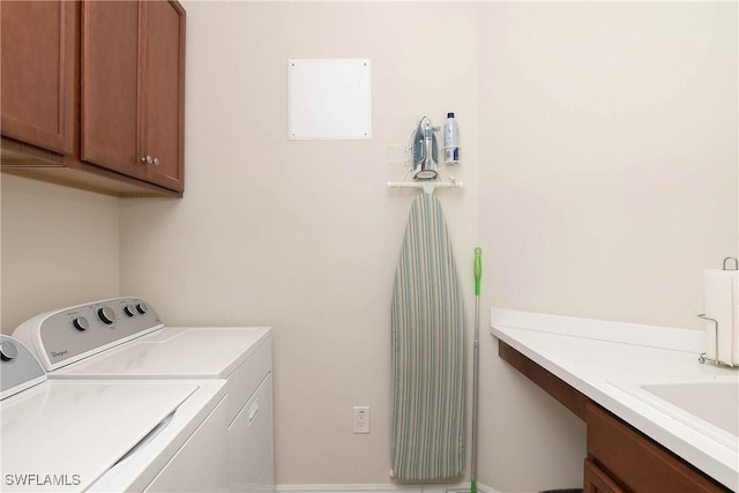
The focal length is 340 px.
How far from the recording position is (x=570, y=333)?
142 cm

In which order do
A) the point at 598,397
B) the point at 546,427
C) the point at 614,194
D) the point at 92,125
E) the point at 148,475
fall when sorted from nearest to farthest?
the point at 148,475 → the point at 598,397 → the point at 92,125 → the point at 614,194 → the point at 546,427

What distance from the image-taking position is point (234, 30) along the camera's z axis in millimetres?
1719

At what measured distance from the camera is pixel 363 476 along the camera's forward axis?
1.74 m

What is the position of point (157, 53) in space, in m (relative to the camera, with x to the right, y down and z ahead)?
(-0.91, -0.83, 1.46)

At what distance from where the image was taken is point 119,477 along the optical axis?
0.57 m

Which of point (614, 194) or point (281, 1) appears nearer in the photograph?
point (614, 194)

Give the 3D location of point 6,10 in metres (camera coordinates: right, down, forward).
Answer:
(-0.86, -0.56, 0.81)

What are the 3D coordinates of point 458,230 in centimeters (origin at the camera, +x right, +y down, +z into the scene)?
(46, -8, 174)

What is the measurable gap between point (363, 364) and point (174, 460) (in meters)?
1.11

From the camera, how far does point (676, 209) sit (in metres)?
1.23

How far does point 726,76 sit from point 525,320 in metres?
1.11

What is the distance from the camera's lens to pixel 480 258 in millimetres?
1706

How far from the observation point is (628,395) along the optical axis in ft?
2.80

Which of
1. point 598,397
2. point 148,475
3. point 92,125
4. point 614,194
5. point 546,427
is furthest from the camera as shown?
point 546,427

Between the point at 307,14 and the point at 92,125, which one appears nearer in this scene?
the point at 92,125

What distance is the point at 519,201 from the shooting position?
1.59m

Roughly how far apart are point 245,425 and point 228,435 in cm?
20

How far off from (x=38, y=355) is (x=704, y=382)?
194 cm

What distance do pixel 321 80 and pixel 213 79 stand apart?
1.80 feet

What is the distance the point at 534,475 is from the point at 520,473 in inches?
2.4

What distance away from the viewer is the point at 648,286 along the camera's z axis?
50.7 inches

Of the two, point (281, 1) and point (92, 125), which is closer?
point (92, 125)
